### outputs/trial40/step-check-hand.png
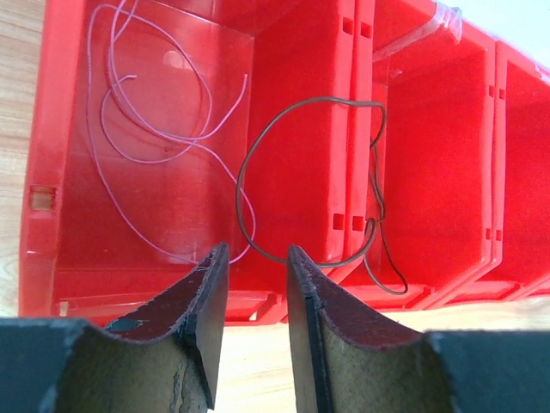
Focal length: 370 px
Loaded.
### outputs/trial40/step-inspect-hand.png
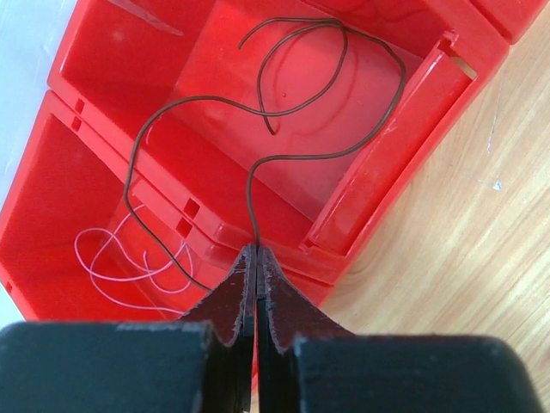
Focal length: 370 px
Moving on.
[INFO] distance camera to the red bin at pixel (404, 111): 141 mm
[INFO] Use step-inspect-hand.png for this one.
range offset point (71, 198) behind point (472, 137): 67 mm
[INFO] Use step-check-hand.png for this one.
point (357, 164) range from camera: 168 mm
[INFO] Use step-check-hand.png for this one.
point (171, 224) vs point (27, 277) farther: point (171, 224)
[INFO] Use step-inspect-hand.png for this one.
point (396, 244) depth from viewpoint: 187 mm
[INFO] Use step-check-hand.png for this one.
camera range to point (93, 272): 174 mm
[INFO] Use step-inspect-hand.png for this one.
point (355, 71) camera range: 195 mm
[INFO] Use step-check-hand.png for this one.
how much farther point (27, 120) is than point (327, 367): 101 mm
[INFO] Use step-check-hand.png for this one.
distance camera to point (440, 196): 251 mm
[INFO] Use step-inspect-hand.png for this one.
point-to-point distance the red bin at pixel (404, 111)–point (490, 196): 63 mm
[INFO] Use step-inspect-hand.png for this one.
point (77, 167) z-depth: 228 mm
